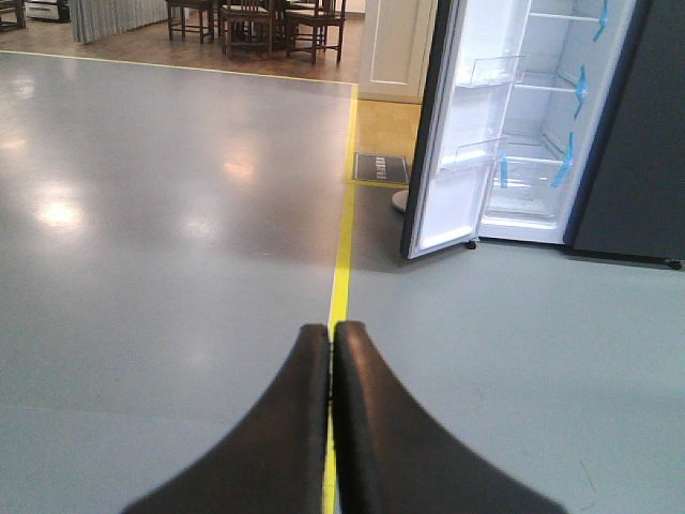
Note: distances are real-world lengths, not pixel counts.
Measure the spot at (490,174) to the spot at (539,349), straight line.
My estimate is 0.68 meters.
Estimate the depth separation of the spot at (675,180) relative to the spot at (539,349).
Around 0.35 meters deeper.
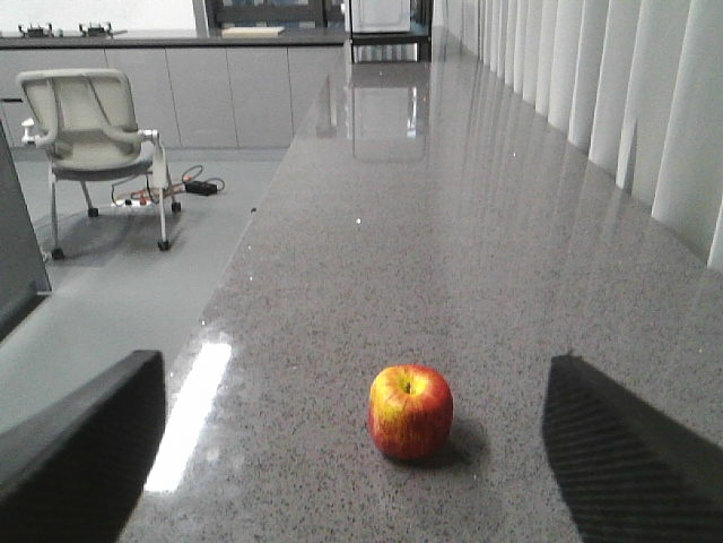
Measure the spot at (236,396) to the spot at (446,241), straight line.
My estimate is 0.43 meters.
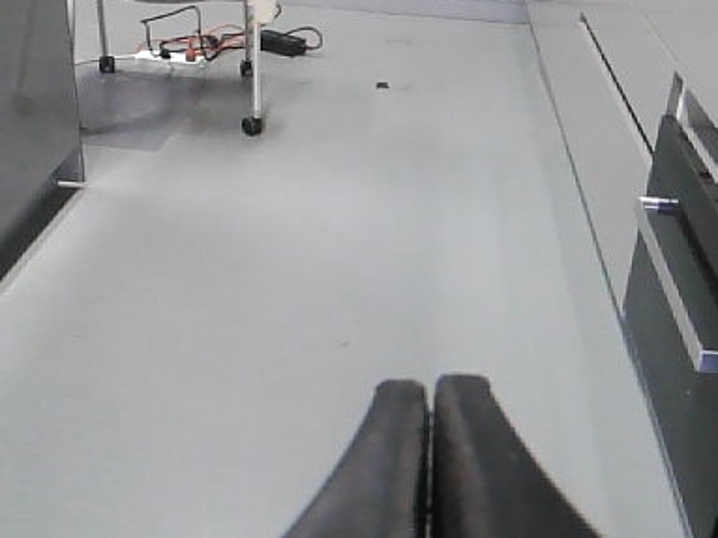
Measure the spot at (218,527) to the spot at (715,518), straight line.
My estimate is 0.67 meters.
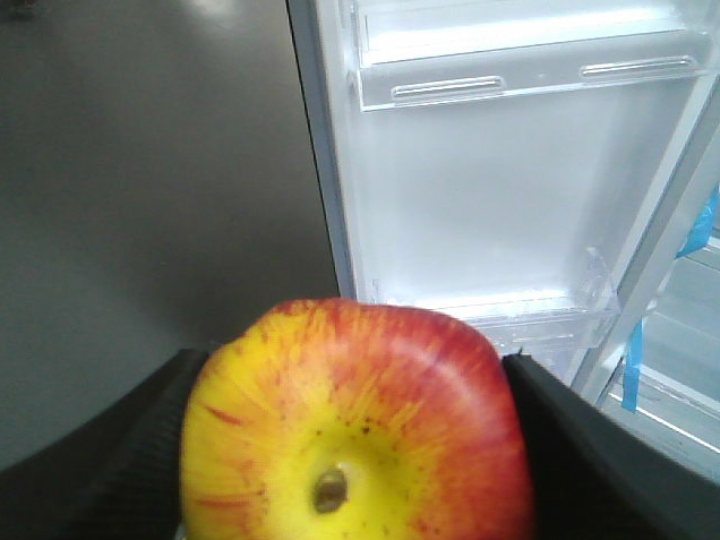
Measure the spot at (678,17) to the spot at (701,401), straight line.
My estimate is 0.77 meters.
